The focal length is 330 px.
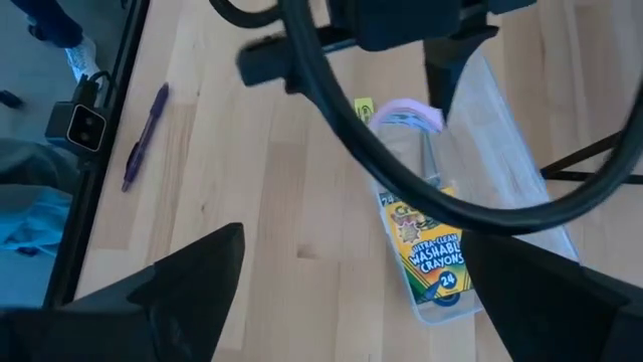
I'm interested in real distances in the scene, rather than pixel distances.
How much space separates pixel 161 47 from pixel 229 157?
18.3cm

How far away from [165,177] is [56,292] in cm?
16.4

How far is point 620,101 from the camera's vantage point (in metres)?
0.39

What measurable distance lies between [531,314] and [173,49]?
1.534ft

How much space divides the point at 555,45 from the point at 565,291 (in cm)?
47.2

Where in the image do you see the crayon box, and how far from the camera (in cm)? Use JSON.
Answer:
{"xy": [429, 248], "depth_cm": 31.3}

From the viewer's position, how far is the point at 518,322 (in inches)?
2.99

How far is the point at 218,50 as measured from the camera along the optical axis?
0.42 metres

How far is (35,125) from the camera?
1.18 m

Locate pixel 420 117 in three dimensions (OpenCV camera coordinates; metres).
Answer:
(0.077, -0.047, 0.242)

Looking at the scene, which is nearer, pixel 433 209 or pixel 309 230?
pixel 433 209

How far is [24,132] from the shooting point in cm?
117.1

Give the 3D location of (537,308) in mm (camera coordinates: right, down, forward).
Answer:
(48, 28, 70)

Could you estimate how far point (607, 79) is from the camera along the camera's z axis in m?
0.40

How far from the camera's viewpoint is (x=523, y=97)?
39.3 cm

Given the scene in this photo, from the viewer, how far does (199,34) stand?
42.7cm

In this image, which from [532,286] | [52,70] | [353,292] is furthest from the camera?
[52,70]

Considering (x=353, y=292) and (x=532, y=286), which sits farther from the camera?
(x=353, y=292)
